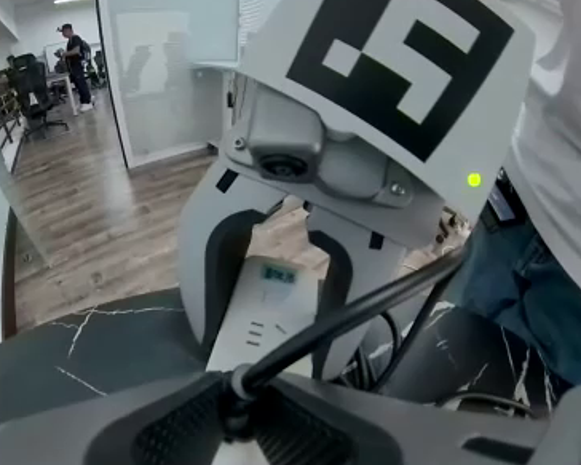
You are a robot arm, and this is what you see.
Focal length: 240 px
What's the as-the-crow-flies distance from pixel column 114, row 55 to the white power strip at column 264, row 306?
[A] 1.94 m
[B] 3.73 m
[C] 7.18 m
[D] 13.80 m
A
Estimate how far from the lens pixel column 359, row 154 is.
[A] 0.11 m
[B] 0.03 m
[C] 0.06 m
A
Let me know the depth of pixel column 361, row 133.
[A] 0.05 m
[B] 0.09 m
B
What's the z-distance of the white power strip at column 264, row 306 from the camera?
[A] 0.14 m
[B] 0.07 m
A
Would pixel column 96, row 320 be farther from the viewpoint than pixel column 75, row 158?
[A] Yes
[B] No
B
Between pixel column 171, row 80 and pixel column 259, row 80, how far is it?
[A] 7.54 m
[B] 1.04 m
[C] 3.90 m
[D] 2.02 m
D
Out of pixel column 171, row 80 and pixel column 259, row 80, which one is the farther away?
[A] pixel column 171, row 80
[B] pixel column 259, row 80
A
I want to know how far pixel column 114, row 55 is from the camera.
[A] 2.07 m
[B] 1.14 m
B
